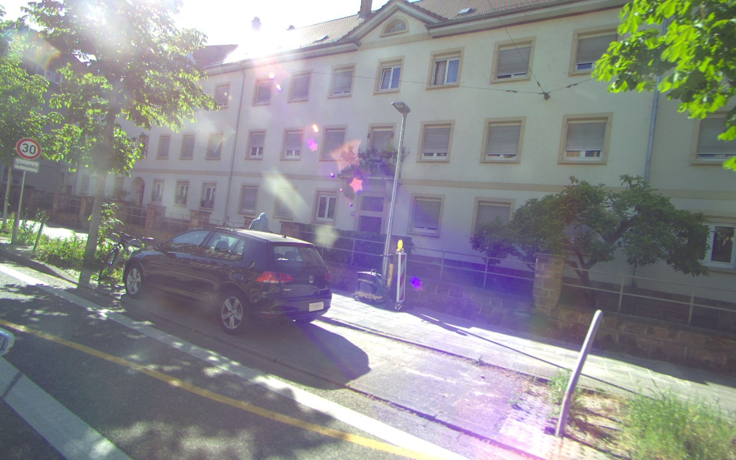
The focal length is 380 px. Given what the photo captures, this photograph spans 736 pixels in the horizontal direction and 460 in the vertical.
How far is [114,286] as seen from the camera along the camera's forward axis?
7.72 meters

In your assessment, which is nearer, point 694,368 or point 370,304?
point 694,368

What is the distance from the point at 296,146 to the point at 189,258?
14721mm

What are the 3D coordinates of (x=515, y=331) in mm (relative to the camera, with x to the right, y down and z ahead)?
(2984, 1806, 7751)

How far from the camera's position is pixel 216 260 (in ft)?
18.8

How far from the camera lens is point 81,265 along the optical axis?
8643 millimetres

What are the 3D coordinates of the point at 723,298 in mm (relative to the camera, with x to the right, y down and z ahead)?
(10157, 1591, 10853)

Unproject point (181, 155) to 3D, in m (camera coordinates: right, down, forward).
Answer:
(-12.34, -5.33, 24.82)

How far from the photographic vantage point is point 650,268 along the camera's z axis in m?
11.8

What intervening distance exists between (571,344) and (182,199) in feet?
77.3

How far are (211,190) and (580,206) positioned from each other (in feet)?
67.4

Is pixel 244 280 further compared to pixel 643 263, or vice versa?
pixel 643 263

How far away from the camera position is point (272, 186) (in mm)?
20318

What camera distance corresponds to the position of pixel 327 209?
18.6 meters

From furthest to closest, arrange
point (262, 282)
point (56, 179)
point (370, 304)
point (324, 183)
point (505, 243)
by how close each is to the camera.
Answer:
1. point (56, 179)
2. point (324, 183)
3. point (505, 243)
4. point (370, 304)
5. point (262, 282)

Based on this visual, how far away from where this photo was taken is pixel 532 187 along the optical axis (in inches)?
537

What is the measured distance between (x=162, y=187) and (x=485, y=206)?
72.4 ft

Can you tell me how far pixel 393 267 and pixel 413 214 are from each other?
7.39 m

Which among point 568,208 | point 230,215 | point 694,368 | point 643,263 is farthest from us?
point 230,215

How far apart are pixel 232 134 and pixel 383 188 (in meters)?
11.1

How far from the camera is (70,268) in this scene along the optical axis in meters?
8.54

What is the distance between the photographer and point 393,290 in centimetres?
936

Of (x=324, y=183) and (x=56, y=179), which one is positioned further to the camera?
(x=56, y=179)
